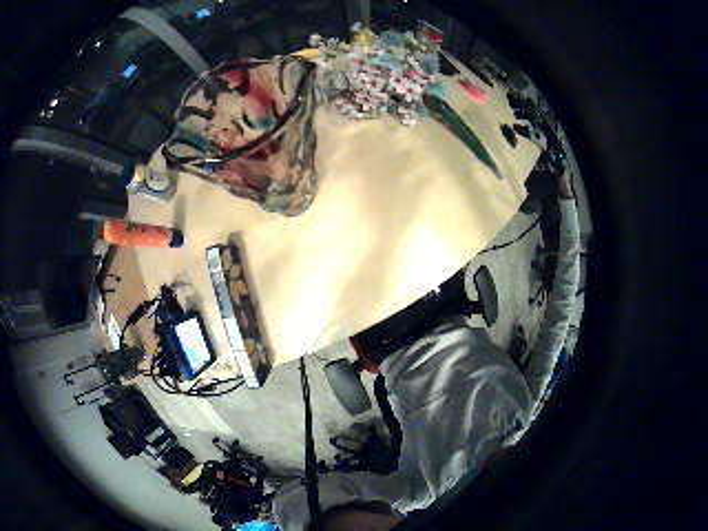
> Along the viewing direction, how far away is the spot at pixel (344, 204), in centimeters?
27.7 centimeters
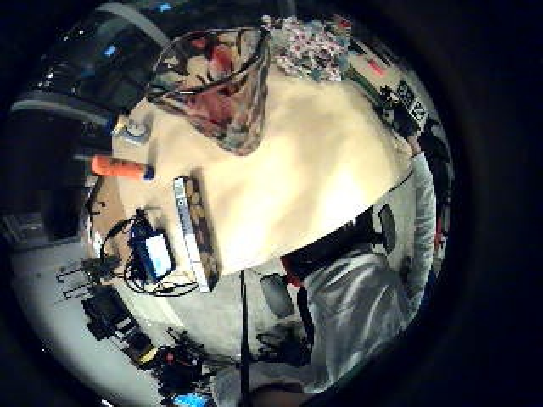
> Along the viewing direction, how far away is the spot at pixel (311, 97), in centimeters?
21.6 centimeters
